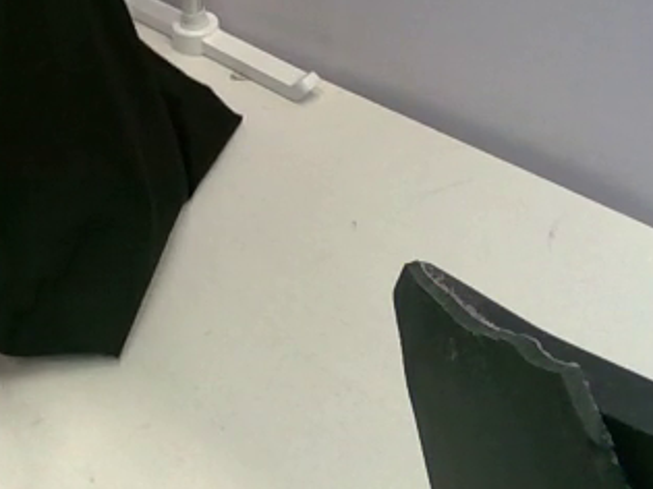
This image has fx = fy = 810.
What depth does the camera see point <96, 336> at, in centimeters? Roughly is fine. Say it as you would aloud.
sixty-two centimetres
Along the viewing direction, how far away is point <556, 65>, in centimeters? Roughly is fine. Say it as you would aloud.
seventy-five centimetres
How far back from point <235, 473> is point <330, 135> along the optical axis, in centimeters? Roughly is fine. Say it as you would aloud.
twenty-seven centimetres
